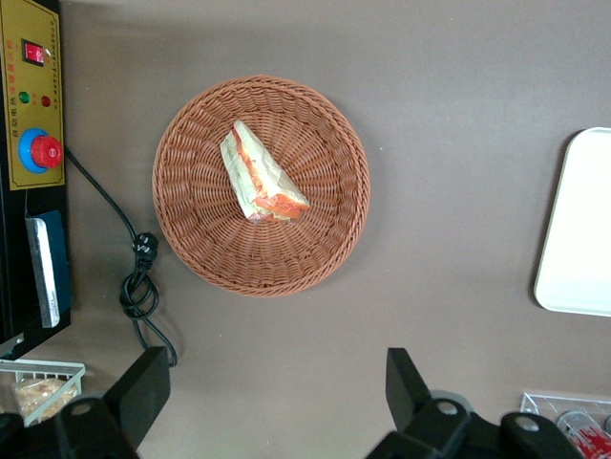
Prompt: What's the spatial distance between point 516,20 and the round reddish-brown basket located at 191,240 in cm? Not visible? Then just say "skip".
Response: Around 53.6 cm, point to point.

Prompt: From where the camera is, is point 384,219 the more distant one compared to point 163,436?
Response: No

Prompt: Give the pixel coordinates of a sandwich. Not visible? Then just say "skip".
Response: 259,176

Prompt: Is point 183,303 nearer the camera than the red button located at 46,101, or is it the reverse? Not visible? Then just say "skip".
Response: The red button located at 46,101 is closest.

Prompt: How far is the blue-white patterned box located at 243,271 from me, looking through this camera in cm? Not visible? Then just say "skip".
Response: skip

